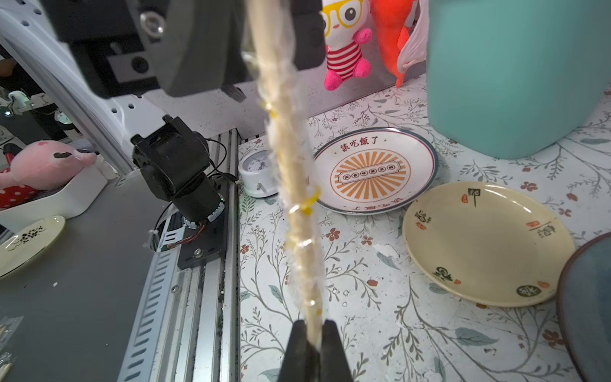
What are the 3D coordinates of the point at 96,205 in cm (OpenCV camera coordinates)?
(-47.4, 3.1, 58.6)

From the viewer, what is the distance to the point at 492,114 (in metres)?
0.317

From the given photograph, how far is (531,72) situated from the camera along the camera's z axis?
0.864ft

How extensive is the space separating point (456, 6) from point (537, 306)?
1.014ft

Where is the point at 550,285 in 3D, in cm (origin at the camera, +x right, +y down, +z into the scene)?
(21.4, 7.7, 20.7)

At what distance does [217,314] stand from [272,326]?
0.077 m

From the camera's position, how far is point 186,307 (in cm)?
32.0

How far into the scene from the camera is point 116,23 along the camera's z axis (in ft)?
0.302

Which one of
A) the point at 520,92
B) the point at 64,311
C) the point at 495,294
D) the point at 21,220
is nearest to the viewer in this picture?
the point at 495,294

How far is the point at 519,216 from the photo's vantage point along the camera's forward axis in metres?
0.268

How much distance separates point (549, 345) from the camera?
0.191 metres

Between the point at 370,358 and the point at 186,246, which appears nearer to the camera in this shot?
the point at 370,358

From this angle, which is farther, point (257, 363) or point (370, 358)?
point (257, 363)

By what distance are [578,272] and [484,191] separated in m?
0.119

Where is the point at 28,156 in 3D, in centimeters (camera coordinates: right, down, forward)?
(-54.8, -6.3, 51.6)

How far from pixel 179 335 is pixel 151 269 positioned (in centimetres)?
13.5

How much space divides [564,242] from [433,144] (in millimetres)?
222

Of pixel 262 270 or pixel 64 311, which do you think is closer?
pixel 262 270

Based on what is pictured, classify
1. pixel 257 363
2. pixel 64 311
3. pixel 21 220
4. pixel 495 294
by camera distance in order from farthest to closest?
pixel 21 220
pixel 64 311
pixel 257 363
pixel 495 294

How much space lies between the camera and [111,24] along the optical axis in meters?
0.091

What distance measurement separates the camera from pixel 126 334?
0.315m

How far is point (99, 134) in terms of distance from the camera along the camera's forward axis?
608mm

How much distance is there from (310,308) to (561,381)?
0.774ft
